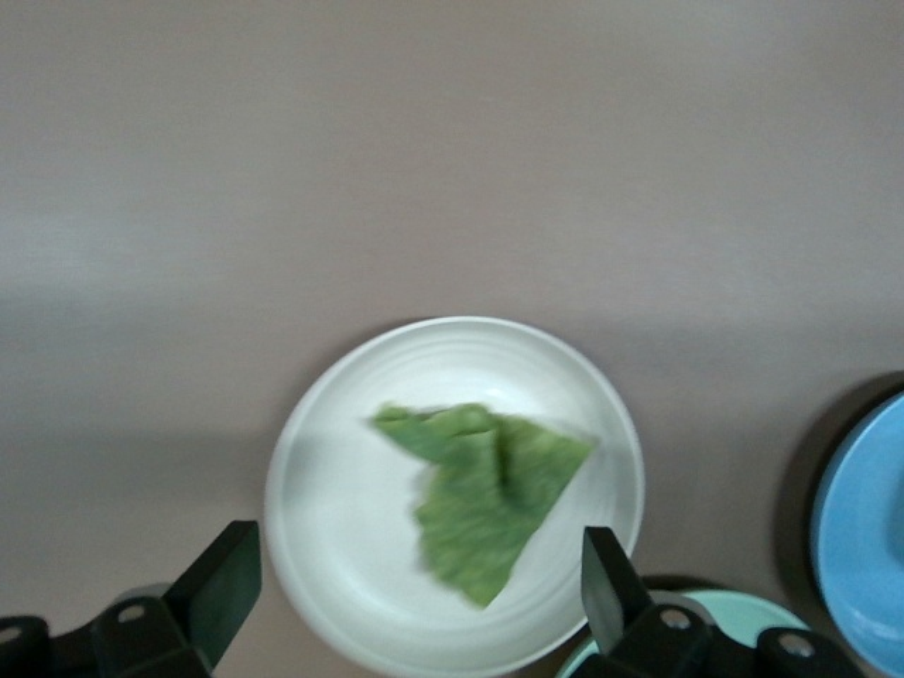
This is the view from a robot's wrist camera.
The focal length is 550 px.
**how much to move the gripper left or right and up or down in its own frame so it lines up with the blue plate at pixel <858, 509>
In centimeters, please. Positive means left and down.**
[-25.5, 5.2]

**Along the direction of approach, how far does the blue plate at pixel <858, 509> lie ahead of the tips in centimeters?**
16.3

